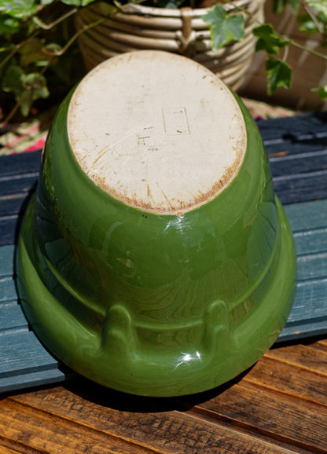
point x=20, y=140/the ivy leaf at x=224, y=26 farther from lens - point x=20, y=140
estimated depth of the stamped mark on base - 0.603 m
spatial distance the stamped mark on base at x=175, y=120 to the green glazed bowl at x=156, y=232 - 0.108 m
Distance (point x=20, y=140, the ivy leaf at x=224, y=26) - 0.342 m
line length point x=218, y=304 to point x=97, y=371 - 0.108 m
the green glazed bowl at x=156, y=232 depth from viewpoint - 0.542 m
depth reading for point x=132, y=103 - 0.618 m
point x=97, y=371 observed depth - 0.589 m
